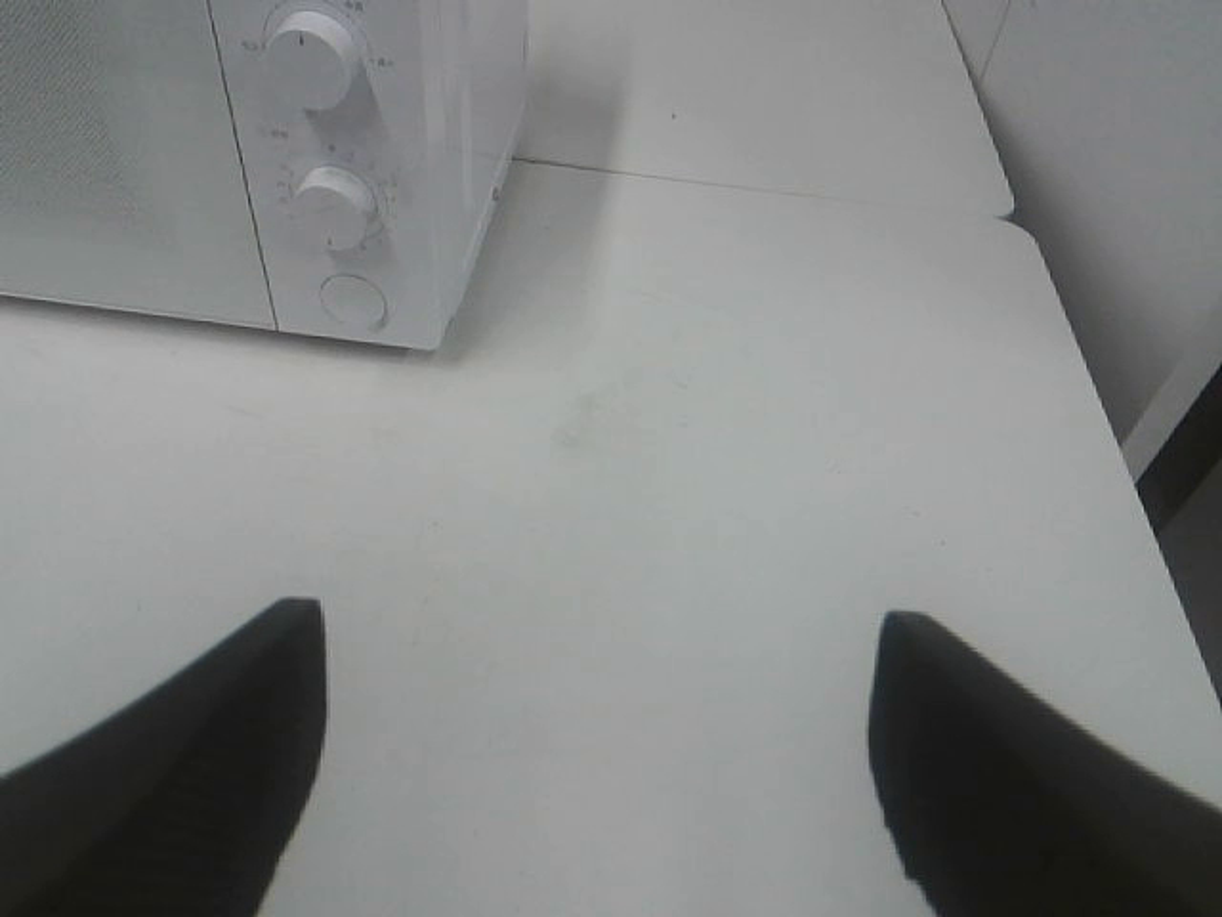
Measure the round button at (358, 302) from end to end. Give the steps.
True span ≈ 3.4 cm
Opposite edges: (323, 302), (384, 302)
Span in pixels = 384 - 323 = 61 px
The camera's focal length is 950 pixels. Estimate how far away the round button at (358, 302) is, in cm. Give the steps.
Distance from the camera = focal length * true span / span in pixels = 950 * 3.4 / 61 = 53.0 cm
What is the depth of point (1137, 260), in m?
0.617
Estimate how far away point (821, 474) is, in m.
0.502
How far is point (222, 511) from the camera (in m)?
0.460
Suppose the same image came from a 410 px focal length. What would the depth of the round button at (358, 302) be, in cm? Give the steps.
Distance from the camera = focal length * true span / span in pixels = 410 * 3.4 / 61 = 22.9 cm
